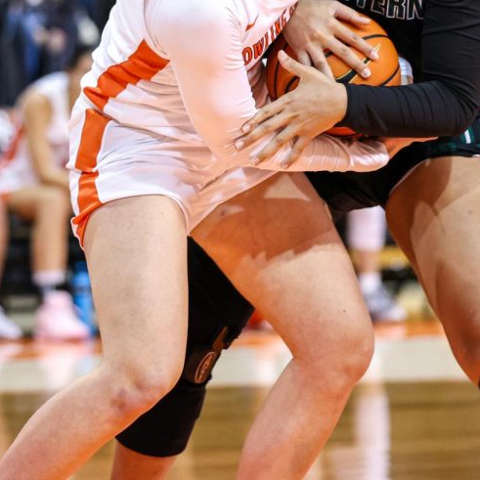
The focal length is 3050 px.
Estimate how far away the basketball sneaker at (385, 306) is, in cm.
1453.1
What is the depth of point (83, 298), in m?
14.633
